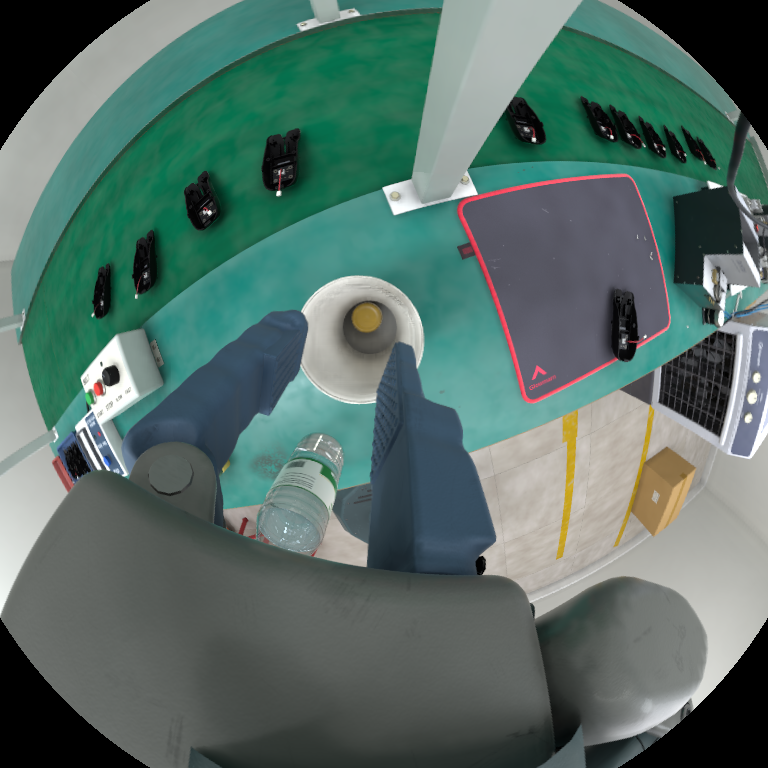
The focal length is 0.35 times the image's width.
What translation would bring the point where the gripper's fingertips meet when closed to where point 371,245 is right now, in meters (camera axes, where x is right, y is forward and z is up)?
(-0.014, 0.118, 0.138)

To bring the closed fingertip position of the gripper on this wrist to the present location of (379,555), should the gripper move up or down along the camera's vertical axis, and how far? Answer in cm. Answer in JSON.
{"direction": "down", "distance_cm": 5.3}

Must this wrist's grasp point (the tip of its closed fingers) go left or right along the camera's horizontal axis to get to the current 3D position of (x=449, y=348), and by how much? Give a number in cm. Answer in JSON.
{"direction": "right", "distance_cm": 7.2}

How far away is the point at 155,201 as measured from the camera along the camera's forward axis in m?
0.242

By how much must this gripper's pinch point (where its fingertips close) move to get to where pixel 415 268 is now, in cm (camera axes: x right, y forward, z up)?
(3.3, 12.4, 11.3)

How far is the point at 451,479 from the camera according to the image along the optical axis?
61 mm

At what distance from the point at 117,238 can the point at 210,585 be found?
57.0cm

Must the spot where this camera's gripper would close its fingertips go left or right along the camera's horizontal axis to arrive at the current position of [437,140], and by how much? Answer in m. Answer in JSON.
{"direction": "right", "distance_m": 0.035}

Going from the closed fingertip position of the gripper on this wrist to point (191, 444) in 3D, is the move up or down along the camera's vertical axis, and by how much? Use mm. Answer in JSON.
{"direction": "down", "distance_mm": 23}

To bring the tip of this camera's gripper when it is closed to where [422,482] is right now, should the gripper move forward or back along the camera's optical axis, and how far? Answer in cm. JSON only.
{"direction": "back", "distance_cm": 8.8}

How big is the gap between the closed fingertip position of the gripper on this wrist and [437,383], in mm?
173

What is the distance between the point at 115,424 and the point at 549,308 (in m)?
0.755

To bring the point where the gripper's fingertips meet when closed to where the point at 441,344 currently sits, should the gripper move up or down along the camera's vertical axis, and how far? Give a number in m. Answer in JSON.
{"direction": "up", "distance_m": 0.034}

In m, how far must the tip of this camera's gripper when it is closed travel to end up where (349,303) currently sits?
0.135

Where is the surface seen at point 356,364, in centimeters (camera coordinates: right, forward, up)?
(-2.6, 25.8, 1.9)

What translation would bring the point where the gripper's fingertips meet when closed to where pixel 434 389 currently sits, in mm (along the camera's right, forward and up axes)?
(58, 164, -16)

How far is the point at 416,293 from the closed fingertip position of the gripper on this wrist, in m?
0.162

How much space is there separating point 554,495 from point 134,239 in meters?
1.931

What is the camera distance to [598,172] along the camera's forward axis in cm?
20.9

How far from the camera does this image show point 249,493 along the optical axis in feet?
1.201
